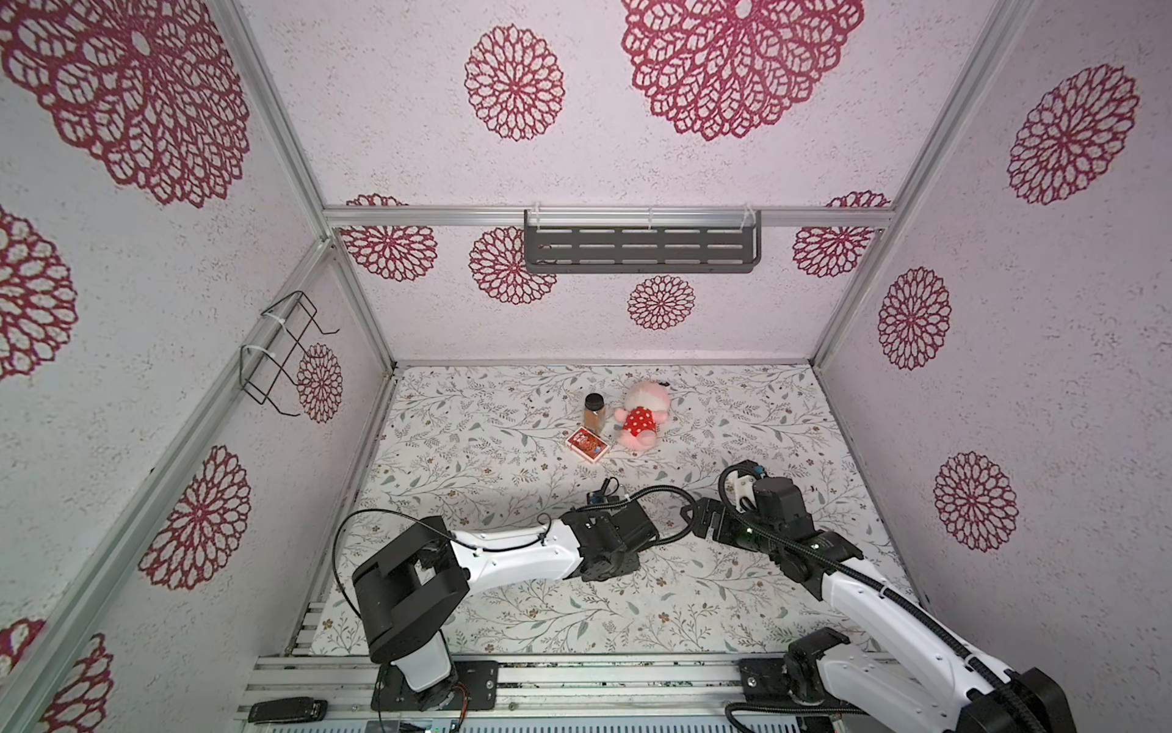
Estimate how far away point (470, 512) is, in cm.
95.5
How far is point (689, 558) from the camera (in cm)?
89.8
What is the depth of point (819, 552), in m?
0.595
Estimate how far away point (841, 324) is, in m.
1.159
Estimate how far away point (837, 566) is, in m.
0.568
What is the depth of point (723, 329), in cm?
121.7
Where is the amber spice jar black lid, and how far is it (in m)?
(594, 409), 1.026 m
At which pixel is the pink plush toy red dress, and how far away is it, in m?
(647, 404), 1.066 m
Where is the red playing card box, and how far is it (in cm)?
(591, 447), 104.6 cm
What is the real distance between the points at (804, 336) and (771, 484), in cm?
72.2
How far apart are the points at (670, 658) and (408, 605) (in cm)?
52.7
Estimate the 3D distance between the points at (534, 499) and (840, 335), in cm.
88.6
